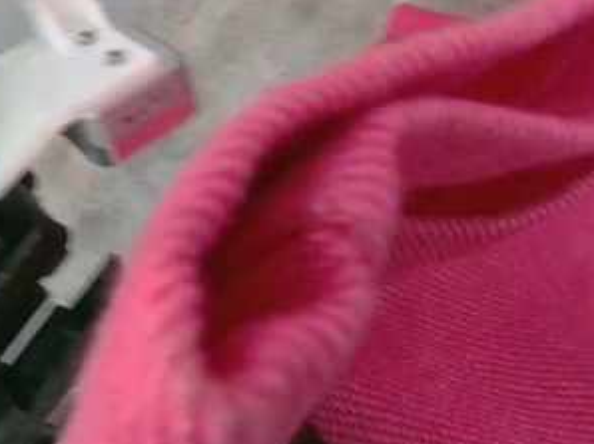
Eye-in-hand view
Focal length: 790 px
1. What's the distance from my viewpoint to point (403, 12)?
A. 8.9 inches B. 12.9 inches C. 6.2 inches
B.
2. Let me know the depth of point (12, 237).
A. 8.8 inches B. 2.3 inches C. 17.2 inches D. 4.5 inches
A.
3. Point (335, 30) and point (82, 359): which of them is farther from the lens?
A. point (82, 359) B. point (335, 30)
B.
4. Quick check: how far is point (80, 76) from point (335, 30)?
A. 3.7 inches B. 1.6 inches C. 2.4 inches D. 5.6 inches
D.
5. Depth reading at point (80, 76)?
A. 9.5 inches B. 6.5 inches
A.
6. does the camera sit more than 5 inches from point (120, 118)
A. Yes B. No
A.
